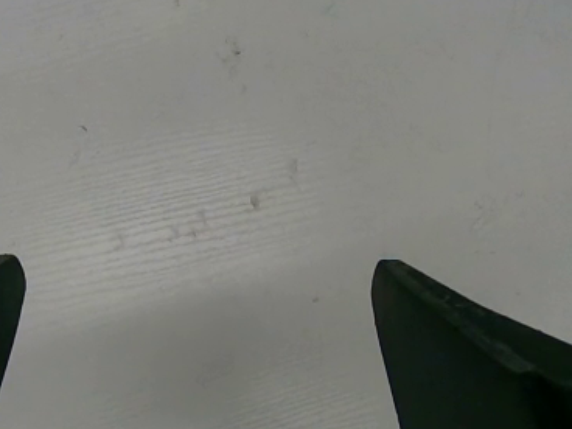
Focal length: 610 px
the spot at [240, 17] z-depth - 343 millimeters
nearer of the spot at [182, 53] and the spot at [487, 319] - the spot at [487, 319]
distance from camera to the spot at [380, 247] - 343 millimeters
